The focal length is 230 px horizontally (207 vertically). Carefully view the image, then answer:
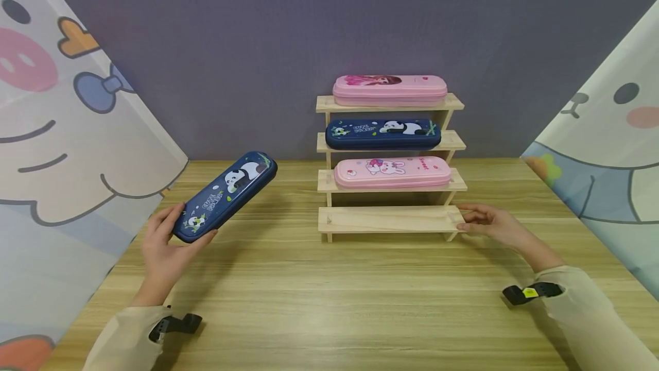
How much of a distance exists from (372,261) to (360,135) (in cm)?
27.6

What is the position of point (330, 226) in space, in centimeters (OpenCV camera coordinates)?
(-0.2, 9.1, 46.8)

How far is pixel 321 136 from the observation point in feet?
1.593

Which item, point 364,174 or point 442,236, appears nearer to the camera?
point 364,174

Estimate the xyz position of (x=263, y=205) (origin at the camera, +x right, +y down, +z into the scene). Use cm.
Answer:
(-16.9, 5.4, 57.6)

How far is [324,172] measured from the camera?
49.8 centimetres

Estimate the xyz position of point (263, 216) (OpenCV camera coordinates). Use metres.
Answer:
(-0.161, 0.080, 0.552)

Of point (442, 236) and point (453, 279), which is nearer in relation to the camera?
point (453, 279)

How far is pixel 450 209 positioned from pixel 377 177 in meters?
0.189

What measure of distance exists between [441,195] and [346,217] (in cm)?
22.2

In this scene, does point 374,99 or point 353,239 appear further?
point 353,239

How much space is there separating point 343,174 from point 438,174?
177 mm

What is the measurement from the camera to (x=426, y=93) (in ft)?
1.454

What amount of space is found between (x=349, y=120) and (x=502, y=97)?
366 mm

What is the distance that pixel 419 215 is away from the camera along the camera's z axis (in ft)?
1.574

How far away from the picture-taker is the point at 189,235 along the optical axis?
0.377 m

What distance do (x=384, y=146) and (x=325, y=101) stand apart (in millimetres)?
169

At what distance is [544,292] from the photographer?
0.348 metres

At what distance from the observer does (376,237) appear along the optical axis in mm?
503

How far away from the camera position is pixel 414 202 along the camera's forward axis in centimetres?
53.8

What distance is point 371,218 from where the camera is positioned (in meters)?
0.480
